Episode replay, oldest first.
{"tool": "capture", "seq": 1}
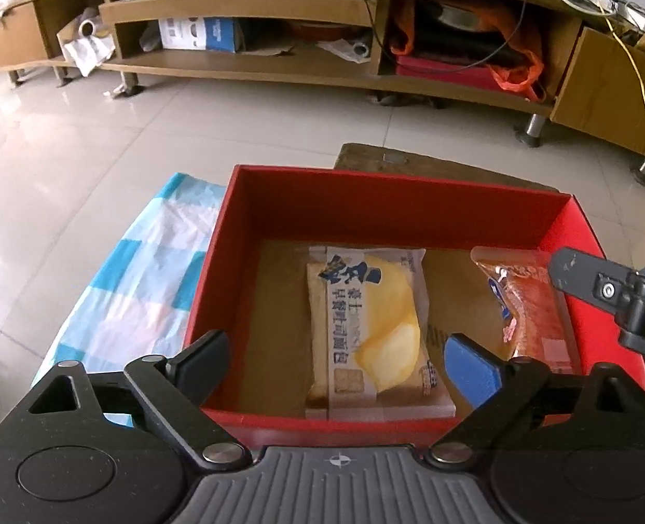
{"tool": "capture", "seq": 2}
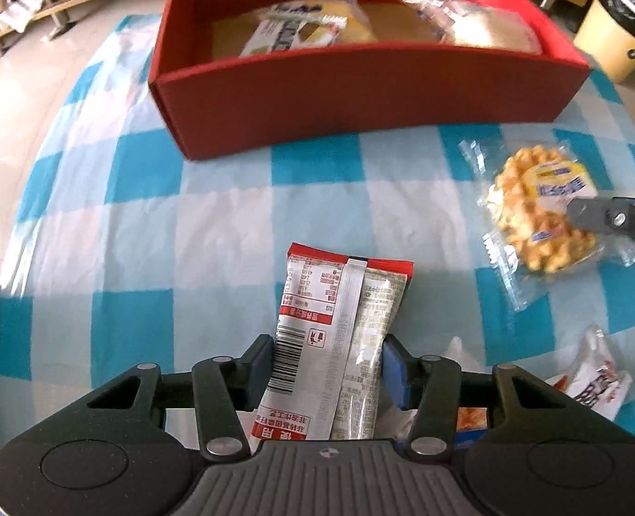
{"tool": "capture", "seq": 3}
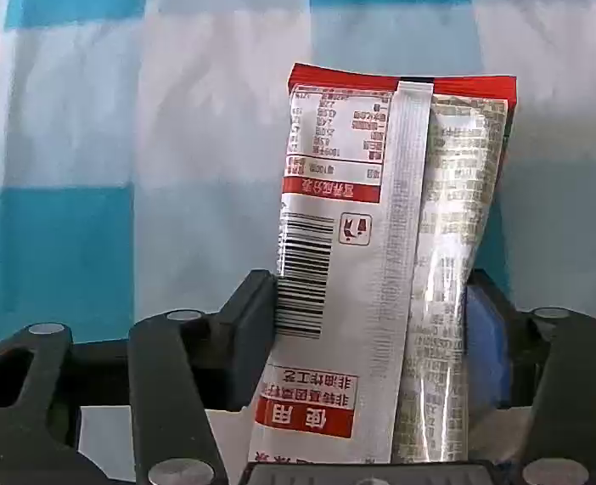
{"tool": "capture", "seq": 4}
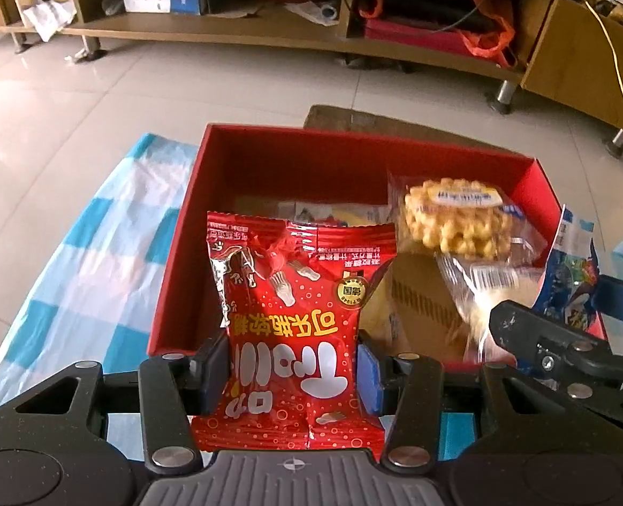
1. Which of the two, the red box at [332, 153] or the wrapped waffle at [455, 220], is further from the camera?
The red box.
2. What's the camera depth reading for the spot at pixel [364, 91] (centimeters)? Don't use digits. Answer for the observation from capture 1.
Ninety-four centimetres.
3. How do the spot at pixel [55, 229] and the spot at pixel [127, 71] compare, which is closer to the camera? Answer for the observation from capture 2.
The spot at pixel [55, 229].
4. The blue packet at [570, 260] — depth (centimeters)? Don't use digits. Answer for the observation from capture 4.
Fourteen centimetres.
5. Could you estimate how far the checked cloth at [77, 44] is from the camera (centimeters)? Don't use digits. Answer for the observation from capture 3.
Twenty centimetres.
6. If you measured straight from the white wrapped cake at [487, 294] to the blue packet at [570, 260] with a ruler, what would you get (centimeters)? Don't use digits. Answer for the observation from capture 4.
Ten centimetres.
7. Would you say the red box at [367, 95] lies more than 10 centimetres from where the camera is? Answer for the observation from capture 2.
Yes.
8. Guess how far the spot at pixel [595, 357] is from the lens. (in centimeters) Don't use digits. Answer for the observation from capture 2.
Sixteen centimetres.
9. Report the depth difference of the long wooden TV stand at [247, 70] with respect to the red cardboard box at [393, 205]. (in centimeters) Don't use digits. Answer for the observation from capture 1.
Fifty centimetres.
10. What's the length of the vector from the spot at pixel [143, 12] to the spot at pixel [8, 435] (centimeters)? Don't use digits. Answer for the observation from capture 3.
Sixteen centimetres.
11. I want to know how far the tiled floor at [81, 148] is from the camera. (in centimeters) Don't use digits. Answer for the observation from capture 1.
Eighty-three centimetres.
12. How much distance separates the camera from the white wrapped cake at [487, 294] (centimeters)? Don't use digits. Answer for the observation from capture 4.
Twenty-four centimetres.
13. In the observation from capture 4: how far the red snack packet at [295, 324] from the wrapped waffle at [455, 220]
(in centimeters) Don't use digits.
Sixteen centimetres.
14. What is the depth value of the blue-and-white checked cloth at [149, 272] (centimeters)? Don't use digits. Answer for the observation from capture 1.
Thirty centimetres.
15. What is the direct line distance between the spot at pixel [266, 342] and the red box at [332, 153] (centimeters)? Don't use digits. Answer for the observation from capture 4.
Twenty centimetres.
